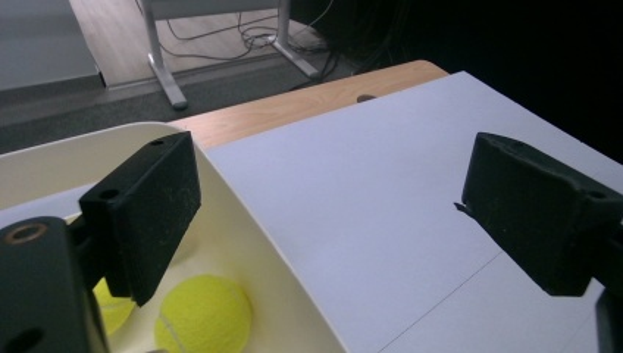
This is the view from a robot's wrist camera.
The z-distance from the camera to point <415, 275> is 32.4 centimeters.
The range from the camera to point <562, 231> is 6.7 centimeters.
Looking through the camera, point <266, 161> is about 40.9 centimeters away.
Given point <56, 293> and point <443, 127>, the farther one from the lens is point <443, 127>.
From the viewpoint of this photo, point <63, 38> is 132.4 centimeters away.
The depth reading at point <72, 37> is 134.0 centimeters.
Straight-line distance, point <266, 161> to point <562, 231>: 36.1 centimeters.
